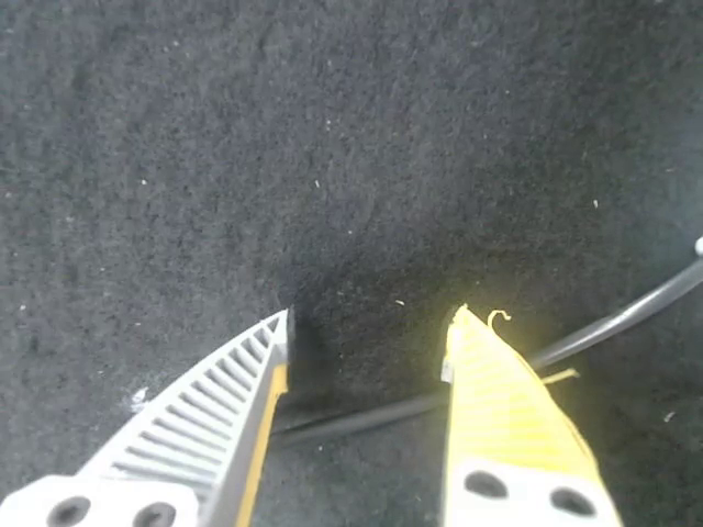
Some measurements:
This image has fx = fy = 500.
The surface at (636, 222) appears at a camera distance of one hundred twenty-two millimetres.
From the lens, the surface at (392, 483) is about one hundred thirty-two millimetres away.
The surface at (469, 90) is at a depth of one hundred seventeen millimetres.
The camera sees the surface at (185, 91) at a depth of one hundred sixteen millimetres.
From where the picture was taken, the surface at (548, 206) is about one hundred twenty-one millimetres away.
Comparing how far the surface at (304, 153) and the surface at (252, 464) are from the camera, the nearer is the surface at (252, 464).
